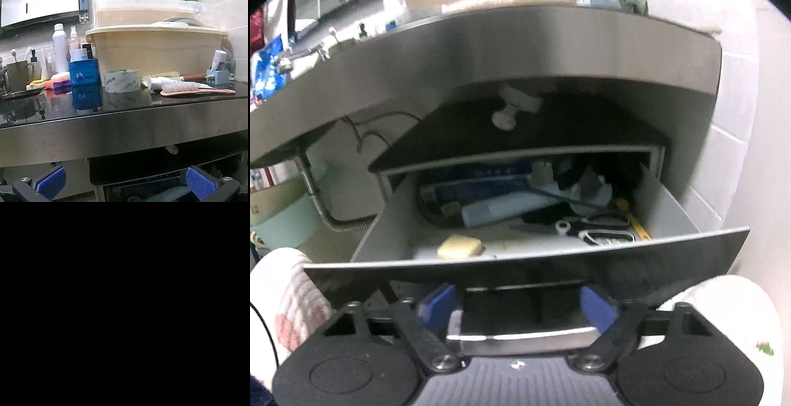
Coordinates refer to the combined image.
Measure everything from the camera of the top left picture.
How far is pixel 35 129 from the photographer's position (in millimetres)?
271

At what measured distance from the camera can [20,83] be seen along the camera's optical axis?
2.198 ft

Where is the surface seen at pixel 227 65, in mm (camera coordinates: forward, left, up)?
(540, -331, 124)

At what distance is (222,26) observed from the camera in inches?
22.23

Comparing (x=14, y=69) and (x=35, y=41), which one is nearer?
(x=14, y=69)

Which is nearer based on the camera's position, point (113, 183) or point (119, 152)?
point (119, 152)

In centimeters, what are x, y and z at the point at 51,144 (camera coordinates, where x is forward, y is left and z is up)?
(28.1, 11.6, -6.7)

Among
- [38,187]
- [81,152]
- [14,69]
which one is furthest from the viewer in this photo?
[14,69]

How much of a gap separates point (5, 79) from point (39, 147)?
1.751ft

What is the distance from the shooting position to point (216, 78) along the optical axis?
460 millimetres

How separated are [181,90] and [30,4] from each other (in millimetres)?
2532

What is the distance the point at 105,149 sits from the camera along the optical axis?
11.77 inches

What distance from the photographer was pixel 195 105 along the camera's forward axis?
12.41 inches

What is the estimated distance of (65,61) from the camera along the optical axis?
27.84 inches

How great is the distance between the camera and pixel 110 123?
0.959ft

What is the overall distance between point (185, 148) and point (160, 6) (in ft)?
1.556

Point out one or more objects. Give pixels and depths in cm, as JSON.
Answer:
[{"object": "black worktop", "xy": [177, 101], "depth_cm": 32.2}, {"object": "blue box", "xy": [84, 72], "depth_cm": 58.0}, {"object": "cream plastic basin", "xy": [157, 52], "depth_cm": 50.5}, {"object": "pink-handled brush", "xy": [192, 89], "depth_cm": 35.7}]

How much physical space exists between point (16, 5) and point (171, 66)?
2.511 m
